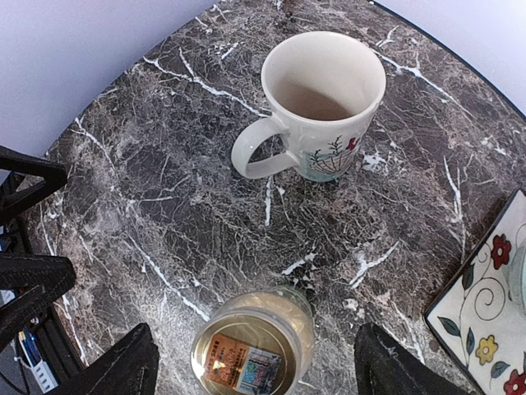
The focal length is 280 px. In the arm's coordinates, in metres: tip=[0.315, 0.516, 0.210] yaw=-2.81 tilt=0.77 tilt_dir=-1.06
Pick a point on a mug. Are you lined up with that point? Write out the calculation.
Mug: at (322, 77)
Spot straight below the gripper: (256, 341)
Gap right in the image ≈ 0.044 m
Gap up in the image ≈ 0.193 m
Image right, in the arm's axes = (cos(yaw), sin(yaw)) = (cos(-2.81), sin(-2.81)) = (-0.946, -0.326)
Image up, in the arm's axes = (-sin(yaw), cos(yaw)) = (0.326, -0.946)
Move = gap right × image right + gap up × image up = 0.044 × (-0.946, -0.326) + 0.193 × (0.326, -0.946) = (0.021, -0.197) m
New position = tip + move = (0.315, 0.516) + (0.021, -0.197) = (0.336, 0.319) m
Length of the move = √(0.021² + (-0.197)²) = 0.198 m
Lined up (within 0.02 m)? 0.198 ≥ 0.02, so no
